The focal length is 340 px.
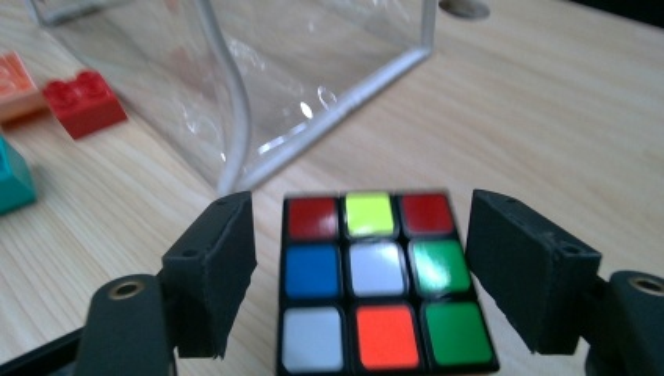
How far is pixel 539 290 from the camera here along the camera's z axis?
0.221ft

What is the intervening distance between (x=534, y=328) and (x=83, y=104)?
0.233 metres

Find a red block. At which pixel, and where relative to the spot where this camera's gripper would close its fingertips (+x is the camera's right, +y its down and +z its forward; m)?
(82,97), offset (-0.153, -0.059, 0.083)

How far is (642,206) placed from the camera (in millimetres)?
189

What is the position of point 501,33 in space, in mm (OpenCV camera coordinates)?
(151, -137, 300)

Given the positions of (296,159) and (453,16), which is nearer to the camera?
(296,159)

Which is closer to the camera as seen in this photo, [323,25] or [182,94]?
[182,94]

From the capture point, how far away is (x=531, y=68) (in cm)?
26.9

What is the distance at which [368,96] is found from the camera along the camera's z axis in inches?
9.27

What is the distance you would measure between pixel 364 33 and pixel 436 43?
0.061 m

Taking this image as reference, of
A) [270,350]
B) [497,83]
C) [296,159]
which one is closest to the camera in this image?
[270,350]

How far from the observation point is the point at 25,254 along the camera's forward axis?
154 mm

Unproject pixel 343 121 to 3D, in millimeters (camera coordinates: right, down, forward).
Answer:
(8, -43, 219)

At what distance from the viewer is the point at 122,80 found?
9.13 inches

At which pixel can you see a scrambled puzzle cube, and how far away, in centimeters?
(375, 276), 10.2 centimeters

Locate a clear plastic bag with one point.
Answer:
[259,71]

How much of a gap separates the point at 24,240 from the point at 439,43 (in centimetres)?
30.3

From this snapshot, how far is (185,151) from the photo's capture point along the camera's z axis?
0.196 metres

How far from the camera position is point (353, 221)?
114 mm
